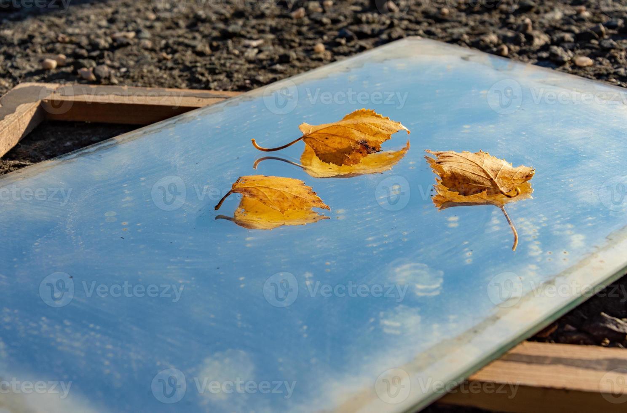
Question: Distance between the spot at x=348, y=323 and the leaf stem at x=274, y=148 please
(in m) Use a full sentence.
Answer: The leaf stem at x=274, y=148 lies at a distance from the spot at x=348, y=323 of about 0.142 meters.

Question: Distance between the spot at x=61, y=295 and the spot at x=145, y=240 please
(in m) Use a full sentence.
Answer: The spot at x=145, y=240 lies at a distance from the spot at x=61, y=295 of about 0.048 meters.

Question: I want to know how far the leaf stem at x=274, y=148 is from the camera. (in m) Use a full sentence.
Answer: As far as I can tell, the leaf stem at x=274, y=148 is 0.489 meters from the camera.

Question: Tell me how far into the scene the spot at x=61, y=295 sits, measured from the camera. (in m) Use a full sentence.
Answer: The picture puts the spot at x=61, y=295 at a depth of 0.396 meters.

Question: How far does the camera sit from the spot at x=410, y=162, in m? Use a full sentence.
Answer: The range from the camera to the spot at x=410, y=162 is 0.473 meters.

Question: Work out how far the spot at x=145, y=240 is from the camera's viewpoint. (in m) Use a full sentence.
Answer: In camera coordinates, the spot at x=145, y=240 has a depth of 0.425 meters.

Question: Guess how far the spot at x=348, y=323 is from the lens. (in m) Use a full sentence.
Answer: Along the camera's viewing axis, the spot at x=348, y=323 is 0.377 meters out.

